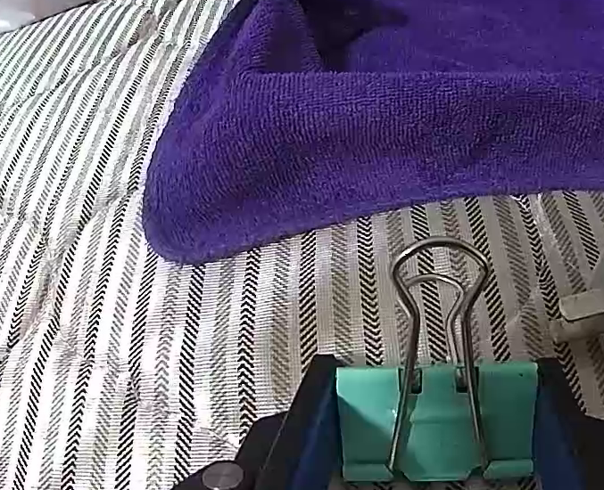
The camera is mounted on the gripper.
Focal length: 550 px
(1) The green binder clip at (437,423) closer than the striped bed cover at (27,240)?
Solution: yep
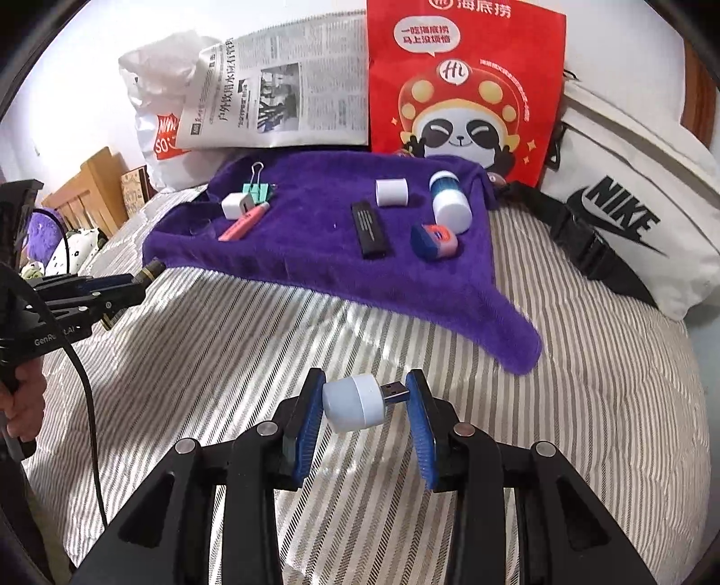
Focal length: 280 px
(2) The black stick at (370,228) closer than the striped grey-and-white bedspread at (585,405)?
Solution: nope
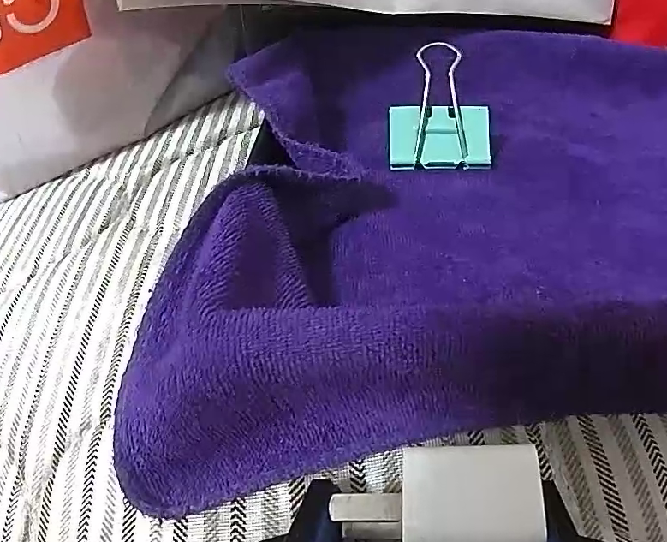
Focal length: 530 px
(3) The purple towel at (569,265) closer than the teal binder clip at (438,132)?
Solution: yep
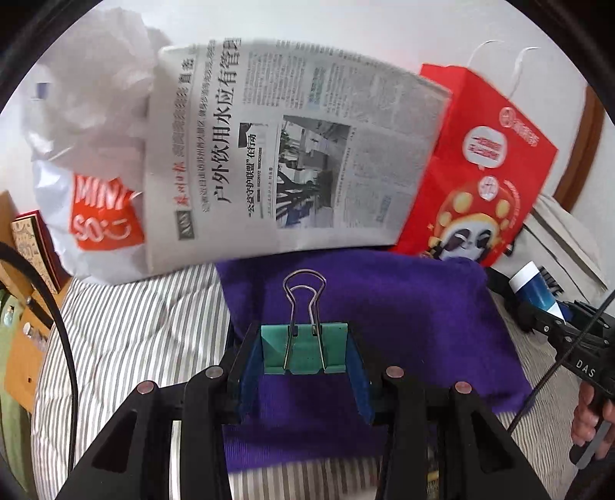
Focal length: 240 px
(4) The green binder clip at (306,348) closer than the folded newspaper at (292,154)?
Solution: yep
